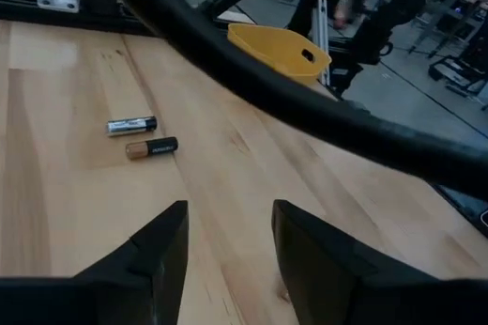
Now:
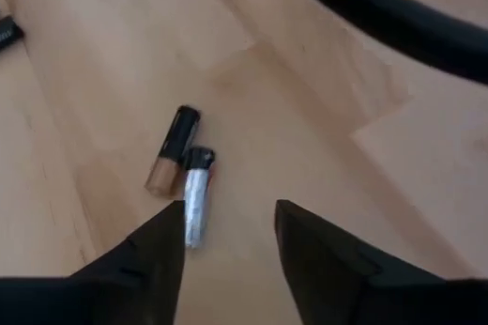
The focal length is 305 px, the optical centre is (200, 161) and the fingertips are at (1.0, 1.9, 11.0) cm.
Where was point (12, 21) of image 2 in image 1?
[176, 141]
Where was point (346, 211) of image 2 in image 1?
out of view
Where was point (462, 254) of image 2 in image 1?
out of view
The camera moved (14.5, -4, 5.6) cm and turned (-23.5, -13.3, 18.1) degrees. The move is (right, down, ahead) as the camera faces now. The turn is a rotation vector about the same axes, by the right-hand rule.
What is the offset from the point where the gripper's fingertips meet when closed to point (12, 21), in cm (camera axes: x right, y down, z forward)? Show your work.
In image 1: (176, 141)
Lens distortion: small
With the camera's turn undone = (176, 141) rotated by (23.5, 13.3, -18.1) degrees = (221, 3)
Shift in x = 221 − 12 = 209 px
Pixels from centre = 221 − 200 = 21 px
Depth = (focal length × move right − pixels from centre × move ahead) ÷ shift = (305 × 14.5 − 21 × 5.6) ÷ 209 = (4422.5 − 117.6) ÷ 209 = 4304.9 ÷ 209 = 20.6 cm
Right of the camera ≈ -12.8 cm
Down from the camera ≈ -9.6 cm
From the fingertips = (right, down, depth) − fingertips = (-12.8, -9.6, 20.6) − (1.0, 1.9, 11.0) = (-13.8, -11.5, 9.6) cm
Between the fingers? no
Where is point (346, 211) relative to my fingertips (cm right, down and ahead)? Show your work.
In image 1: out of view, so can't triangulate
Estimated depth ≈ 14.3 cm
Right of the camera = (x − centre x) × depth ÷ focal length = (346 − 200) × 14.3 ÷ 305 = 6.8 cm
Down from the camera = (y − centre y) × depth ÷ focal length = (211 − 161) × 14.3 ÷ 305 = 2.3 cm
From the fingertips = (right, down, depth) − fingertips = (6.8, 2.3, 14.3) − (1.0, 1.9, 11.0) = (5.8, 0.4, 3.3) cm
Between the fingers? no
